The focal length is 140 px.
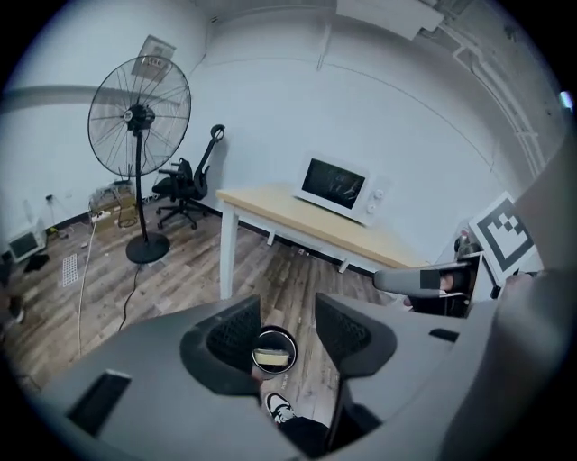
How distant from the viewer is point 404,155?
1105 mm

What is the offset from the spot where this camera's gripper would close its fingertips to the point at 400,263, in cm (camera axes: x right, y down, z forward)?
(38.8, 7.0, 29.0)

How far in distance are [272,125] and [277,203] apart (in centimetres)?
130.3

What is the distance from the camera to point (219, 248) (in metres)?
1.332

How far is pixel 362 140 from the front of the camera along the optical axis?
1.171 metres

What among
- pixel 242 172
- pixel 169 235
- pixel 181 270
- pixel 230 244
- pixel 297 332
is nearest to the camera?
pixel 230 244

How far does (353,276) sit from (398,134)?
1.731 meters

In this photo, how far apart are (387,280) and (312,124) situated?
5.261 ft

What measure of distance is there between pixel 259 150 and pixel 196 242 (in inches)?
49.03

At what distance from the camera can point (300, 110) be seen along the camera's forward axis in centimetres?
119.4

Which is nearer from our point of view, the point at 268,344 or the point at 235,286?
the point at 268,344

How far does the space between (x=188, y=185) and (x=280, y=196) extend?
1.332 meters

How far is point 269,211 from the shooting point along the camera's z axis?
17.45 inches

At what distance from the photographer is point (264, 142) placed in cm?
140.3

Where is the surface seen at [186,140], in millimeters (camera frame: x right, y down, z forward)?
(-1540, -1320, 1555)

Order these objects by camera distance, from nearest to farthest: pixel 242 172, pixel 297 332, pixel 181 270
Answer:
pixel 297 332
pixel 181 270
pixel 242 172

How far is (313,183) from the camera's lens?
2.191 feet

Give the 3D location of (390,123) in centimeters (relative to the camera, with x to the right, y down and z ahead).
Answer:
(106.4, -110.3, 102.5)

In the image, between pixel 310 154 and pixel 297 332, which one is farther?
pixel 297 332

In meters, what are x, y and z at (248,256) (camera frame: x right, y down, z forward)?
(-0.425, 0.287, 1.383)

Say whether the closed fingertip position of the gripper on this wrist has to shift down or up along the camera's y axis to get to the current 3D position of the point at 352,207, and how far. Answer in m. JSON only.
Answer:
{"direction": "up", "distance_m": 0.160}

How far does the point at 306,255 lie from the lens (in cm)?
172.6

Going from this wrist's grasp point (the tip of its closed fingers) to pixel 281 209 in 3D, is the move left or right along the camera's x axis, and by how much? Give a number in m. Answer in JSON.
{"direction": "left", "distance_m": 0.035}

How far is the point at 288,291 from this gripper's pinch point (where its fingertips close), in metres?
1.143

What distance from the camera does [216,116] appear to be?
4.490 ft

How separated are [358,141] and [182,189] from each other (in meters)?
1.939

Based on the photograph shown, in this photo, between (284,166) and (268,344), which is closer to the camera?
(268,344)
